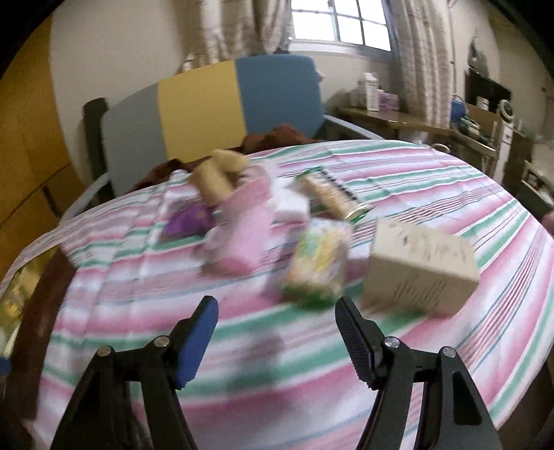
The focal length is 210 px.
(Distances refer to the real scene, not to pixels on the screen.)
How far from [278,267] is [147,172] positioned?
0.971 m

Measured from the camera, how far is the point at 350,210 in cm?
24.7

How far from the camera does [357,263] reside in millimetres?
203

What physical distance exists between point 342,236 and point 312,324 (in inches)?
3.69

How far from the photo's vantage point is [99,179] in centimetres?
75.8

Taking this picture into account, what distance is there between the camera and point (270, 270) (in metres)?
0.208

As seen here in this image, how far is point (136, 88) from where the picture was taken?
2.556 ft

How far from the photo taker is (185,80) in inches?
27.58

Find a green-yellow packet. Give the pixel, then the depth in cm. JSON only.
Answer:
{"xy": [320, 263], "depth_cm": 18.4}

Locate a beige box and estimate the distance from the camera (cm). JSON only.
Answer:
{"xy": [421, 273], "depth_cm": 13.1}

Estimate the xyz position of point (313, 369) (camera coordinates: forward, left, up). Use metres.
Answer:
(0.130, -0.027, -0.090)

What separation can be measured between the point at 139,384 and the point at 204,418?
0.063 m

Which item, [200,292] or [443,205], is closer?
[200,292]

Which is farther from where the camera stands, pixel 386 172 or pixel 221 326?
pixel 386 172

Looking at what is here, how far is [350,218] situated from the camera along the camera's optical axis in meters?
0.244

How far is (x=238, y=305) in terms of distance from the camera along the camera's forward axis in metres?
0.179

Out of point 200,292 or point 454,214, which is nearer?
point 200,292

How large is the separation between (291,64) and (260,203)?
0.942 m

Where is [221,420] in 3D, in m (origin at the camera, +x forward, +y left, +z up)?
(0.103, 0.037, -0.121)
